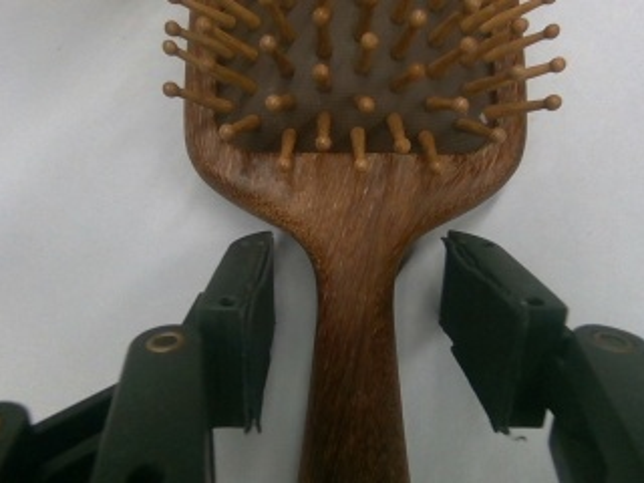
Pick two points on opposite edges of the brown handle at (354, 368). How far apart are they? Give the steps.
Physical size ≈ 1.6 cm
Edge pixels: (312, 368), (397, 368)
Size in the image = 397 − 312 = 85 px
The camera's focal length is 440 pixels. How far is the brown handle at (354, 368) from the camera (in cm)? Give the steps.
Depth = focal length × physical size / size in the image = 440 × 1.6 / 85 = 8.3 cm
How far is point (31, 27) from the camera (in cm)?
12.5
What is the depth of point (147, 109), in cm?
12.0
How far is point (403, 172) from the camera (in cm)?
8.8
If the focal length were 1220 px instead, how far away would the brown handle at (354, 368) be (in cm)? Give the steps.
Depth = focal length × physical size / size in the image = 1220 × 1.6 / 85 = 23.0 cm
